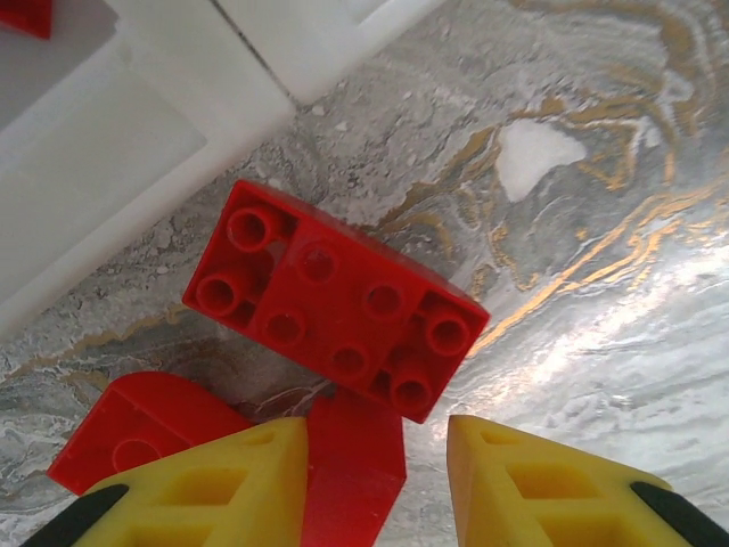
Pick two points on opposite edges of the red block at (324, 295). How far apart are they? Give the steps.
Physical size ≈ 6.2 cm
Endpoints: (212, 237), (458, 364)
Size in the image = √((458 - 212)² + (364 - 237)²) = 277 px
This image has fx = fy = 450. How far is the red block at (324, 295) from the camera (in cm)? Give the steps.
Distance = focal length × physical size / size in the image = 450 × 6.2 / 277 = 10.1 cm
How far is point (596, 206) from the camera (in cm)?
11.3
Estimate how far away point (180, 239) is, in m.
0.118
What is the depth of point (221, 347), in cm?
12.4
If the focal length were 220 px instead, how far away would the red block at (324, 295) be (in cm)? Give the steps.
Distance = focal length × physical size / size in the image = 220 × 6.2 / 277 = 4.9 cm
